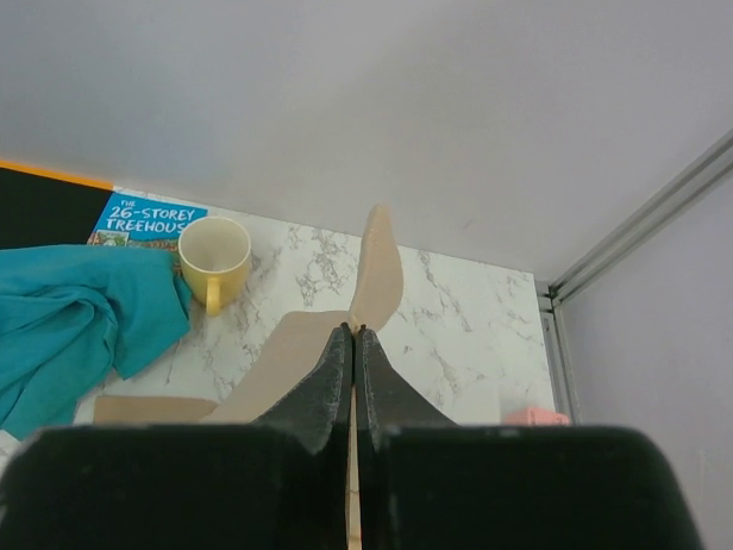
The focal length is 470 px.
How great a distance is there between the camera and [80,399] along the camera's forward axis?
50.0 centimetres

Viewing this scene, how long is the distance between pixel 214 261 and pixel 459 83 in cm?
35.3

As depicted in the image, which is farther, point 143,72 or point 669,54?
point 143,72

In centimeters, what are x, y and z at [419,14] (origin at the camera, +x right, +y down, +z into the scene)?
(5.0, -24.8, 44.0)

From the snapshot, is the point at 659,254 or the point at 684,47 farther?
the point at 659,254

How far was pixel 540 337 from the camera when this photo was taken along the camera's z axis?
0.72 metres

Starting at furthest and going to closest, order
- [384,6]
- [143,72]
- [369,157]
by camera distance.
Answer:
[369,157], [143,72], [384,6]

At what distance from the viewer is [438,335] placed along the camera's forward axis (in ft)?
2.19

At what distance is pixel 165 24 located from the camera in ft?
1.50

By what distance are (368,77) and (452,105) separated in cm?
10.0

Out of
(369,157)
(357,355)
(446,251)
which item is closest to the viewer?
(357,355)

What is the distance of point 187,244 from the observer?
53.4 cm

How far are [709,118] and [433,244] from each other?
0.37m

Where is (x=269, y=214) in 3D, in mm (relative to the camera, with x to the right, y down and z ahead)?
(-144, -90, 692)

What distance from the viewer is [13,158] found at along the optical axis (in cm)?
62.0

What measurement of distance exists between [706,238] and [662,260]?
6.3cm

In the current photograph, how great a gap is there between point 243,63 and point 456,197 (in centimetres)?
31.8

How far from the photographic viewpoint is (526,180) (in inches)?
23.98

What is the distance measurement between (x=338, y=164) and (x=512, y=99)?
22.3 centimetres

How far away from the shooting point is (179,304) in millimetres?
528

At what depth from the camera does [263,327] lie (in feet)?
1.98

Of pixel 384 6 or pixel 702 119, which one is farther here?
pixel 702 119

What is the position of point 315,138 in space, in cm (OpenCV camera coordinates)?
(-6.2, -16.7, 57.0)
